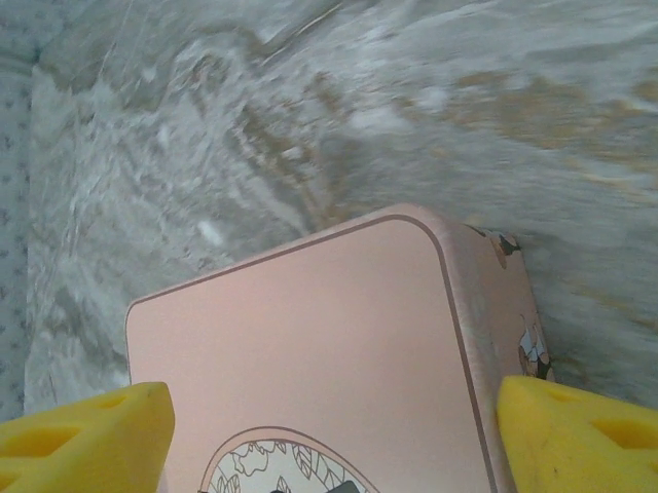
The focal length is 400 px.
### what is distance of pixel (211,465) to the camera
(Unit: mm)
It's roughly 157 millimetres from the lens.

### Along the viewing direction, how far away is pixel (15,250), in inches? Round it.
About 25 inches from the camera.

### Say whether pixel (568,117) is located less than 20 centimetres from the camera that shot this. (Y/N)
Y.

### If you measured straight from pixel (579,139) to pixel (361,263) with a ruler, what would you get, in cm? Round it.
Straight line: 11 centimetres.

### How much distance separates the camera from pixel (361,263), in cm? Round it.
Approximately 12 centimetres.

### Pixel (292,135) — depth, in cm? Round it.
Roughly 25 centimetres.

